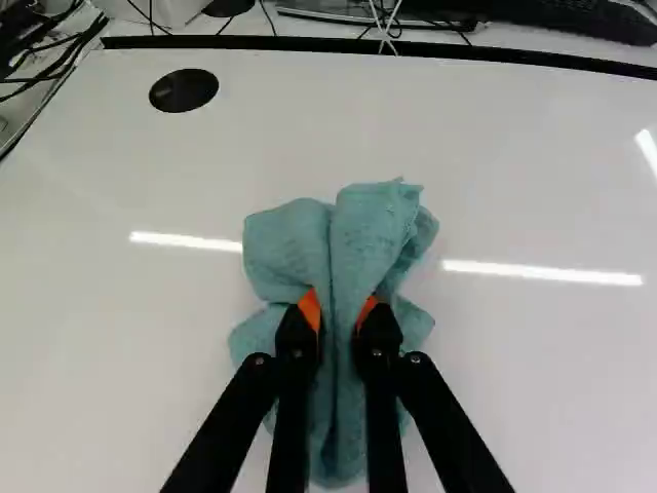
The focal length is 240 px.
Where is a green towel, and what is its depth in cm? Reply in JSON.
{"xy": [375, 231], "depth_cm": 14.9}
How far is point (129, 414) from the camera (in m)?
0.168
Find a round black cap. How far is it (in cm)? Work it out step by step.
Position in the image: (183, 91)
Edges: (149, 100), (218, 80)
Apparent span = √((218 − 149)² + (100 − 80)²) = 72 px
Physical span ≈ 8.9 cm
Distance from the camera = focal length × physical span ÷ apparent span = 240 × 8.9 ÷ 72 = 29.7 cm
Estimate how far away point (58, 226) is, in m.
0.226
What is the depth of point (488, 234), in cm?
23.4
